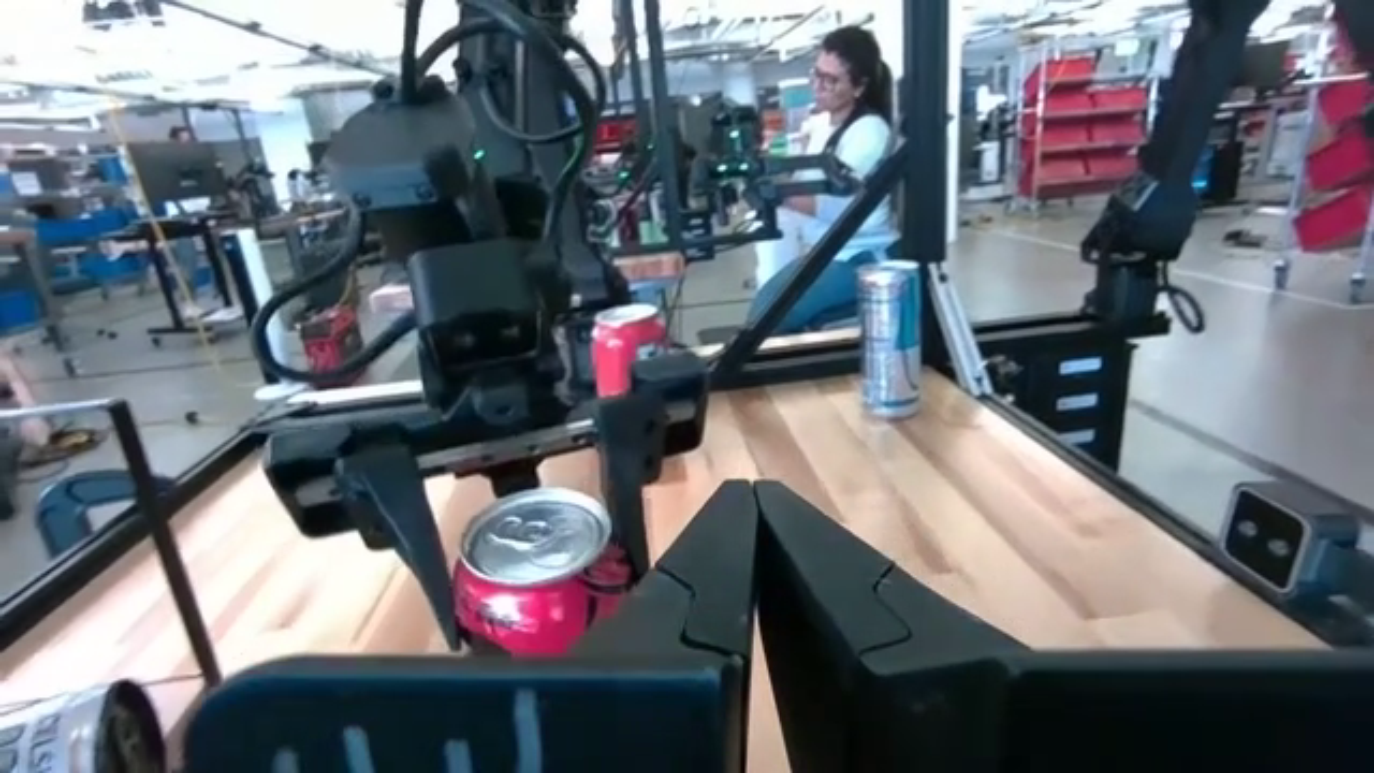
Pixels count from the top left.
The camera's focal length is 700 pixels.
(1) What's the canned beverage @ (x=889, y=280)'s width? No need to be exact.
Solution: 48 mm
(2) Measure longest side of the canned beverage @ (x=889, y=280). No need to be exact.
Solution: 138 mm
